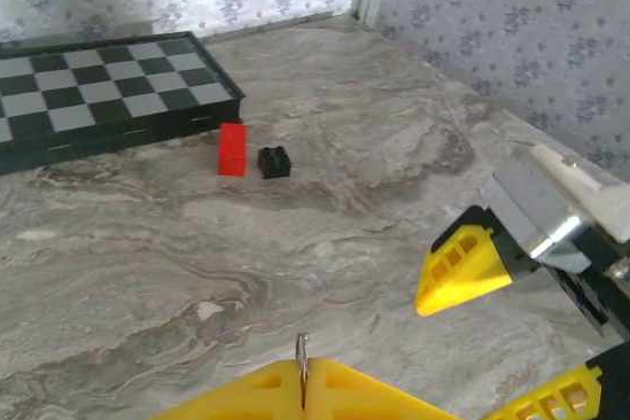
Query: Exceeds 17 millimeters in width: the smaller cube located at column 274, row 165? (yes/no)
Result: Yes.
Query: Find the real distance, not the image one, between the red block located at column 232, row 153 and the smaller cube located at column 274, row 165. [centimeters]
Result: 5.0 centimeters.
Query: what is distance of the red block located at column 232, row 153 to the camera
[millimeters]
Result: 492 millimeters.
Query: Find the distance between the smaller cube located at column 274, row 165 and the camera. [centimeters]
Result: 50.8 centimeters.
